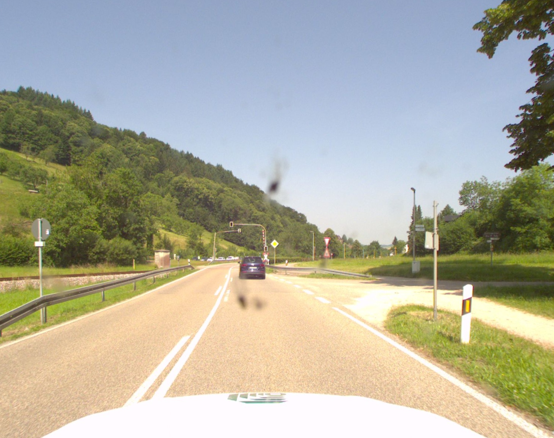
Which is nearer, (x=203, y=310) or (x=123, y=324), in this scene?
(x=123, y=324)

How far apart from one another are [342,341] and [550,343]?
134 inches

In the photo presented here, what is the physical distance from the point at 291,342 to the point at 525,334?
15.1 ft

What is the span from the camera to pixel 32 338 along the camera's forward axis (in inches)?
262

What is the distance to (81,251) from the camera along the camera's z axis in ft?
167

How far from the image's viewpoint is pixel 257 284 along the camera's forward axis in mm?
20184

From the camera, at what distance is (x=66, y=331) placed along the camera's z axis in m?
7.44

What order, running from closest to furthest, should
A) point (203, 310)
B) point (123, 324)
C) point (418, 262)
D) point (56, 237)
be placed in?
point (123, 324) < point (203, 310) < point (418, 262) < point (56, 237)

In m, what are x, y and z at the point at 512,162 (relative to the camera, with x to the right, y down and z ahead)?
(9.78, -2.25, 16.18)

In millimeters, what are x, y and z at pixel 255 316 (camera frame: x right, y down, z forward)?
(-611, 2531, 9248)

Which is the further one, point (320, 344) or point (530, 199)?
point (530, 199)

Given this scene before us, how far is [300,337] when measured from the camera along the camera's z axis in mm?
6731

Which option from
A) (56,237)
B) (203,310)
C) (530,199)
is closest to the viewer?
(203,310)

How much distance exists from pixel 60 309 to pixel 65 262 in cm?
4502

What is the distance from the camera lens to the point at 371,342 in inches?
251

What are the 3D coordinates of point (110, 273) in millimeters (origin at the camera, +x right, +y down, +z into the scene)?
(-15920, 5123, 32817)

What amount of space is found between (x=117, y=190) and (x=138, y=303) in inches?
2349

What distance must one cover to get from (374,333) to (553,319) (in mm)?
5422

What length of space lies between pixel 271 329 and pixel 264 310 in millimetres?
2748

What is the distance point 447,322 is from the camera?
7325 mm

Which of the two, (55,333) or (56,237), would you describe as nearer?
(55,333)

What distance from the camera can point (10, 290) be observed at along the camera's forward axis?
20.6 m

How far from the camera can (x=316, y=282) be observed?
855 inches
